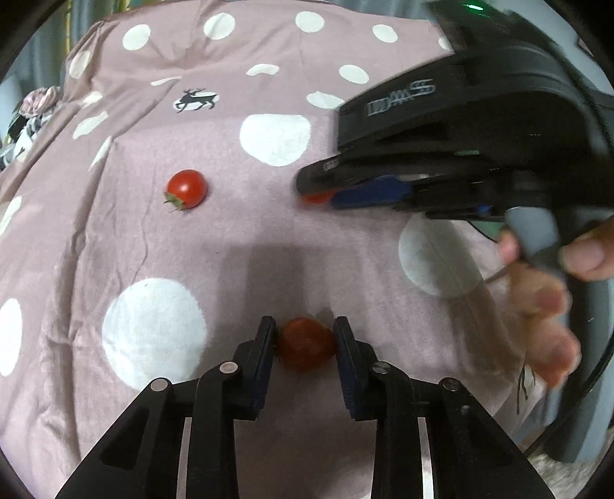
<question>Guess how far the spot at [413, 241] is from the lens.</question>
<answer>Approximately 16.1 centimeters.</answer>
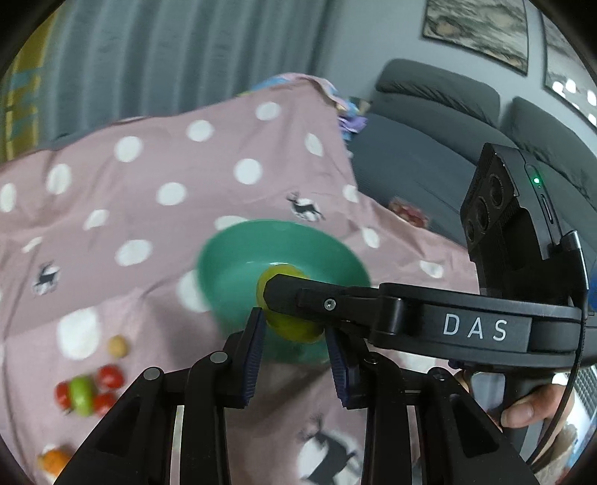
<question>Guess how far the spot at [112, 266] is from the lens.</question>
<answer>Approximately 29.1 centimeters.</answer>
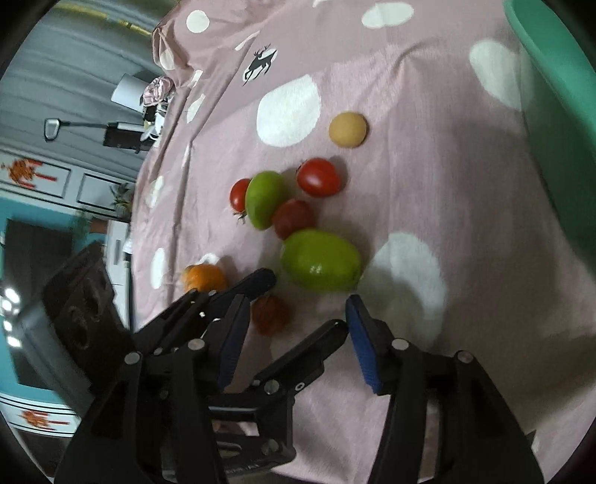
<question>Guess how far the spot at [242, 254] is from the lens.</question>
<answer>Approximately 20.2 centimeters.</answer>
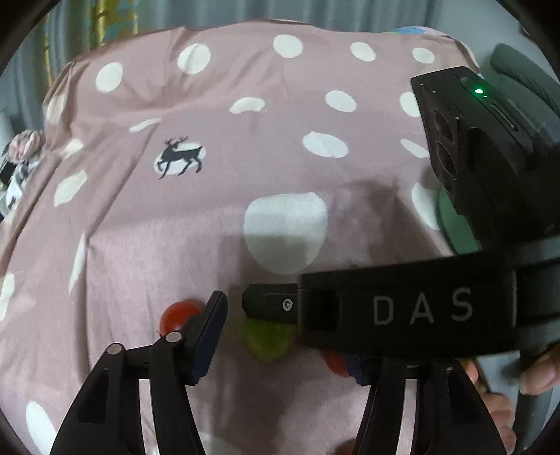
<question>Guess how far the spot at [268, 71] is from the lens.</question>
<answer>Approximately 34.6 centimeters.</answer>
